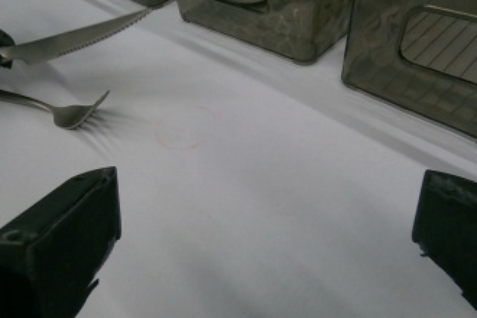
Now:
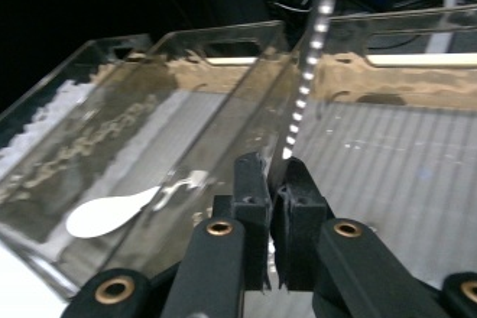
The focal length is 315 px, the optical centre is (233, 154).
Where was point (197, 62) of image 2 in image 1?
out of view
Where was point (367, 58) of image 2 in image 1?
out of view
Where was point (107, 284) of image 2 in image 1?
on the gripper
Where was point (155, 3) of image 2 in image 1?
out of view
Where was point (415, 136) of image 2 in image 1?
out of view
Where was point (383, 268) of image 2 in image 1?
on the gripper
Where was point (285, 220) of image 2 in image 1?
on the gripper
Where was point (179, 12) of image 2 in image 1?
out of view
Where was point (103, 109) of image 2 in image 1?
out of view
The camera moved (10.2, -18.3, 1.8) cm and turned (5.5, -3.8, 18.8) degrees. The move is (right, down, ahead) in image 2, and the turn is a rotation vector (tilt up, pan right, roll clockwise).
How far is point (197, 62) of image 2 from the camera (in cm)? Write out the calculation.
Same point in image 1: out of view, so can't triangulate
Depth by eye ≈ 37.4 cm
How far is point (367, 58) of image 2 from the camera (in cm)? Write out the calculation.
Same point in image 1: out of view, so can't triangulate
Depth by eye ≈ 25.6 cm
